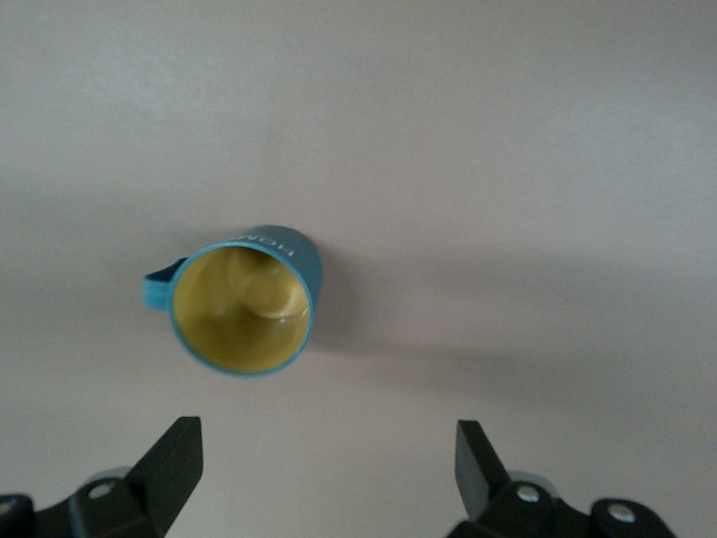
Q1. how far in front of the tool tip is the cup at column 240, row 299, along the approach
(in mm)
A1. 178 millimetres

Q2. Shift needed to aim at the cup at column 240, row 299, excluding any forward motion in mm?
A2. 82 millimetres left, then 17 millimetres up

